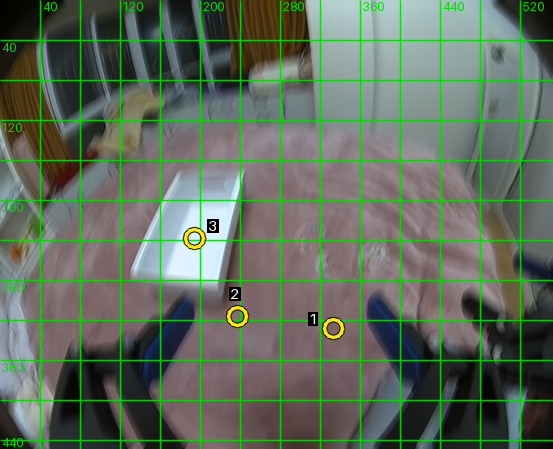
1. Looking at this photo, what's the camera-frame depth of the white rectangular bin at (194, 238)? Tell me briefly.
Estimated at 49.9cm.
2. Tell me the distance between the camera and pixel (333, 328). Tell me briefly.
It's 33.6cm away.
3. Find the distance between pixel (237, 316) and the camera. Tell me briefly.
It's about 37.8cm away.
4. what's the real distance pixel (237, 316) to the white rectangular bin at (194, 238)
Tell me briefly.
Straight line: 23.1cm.
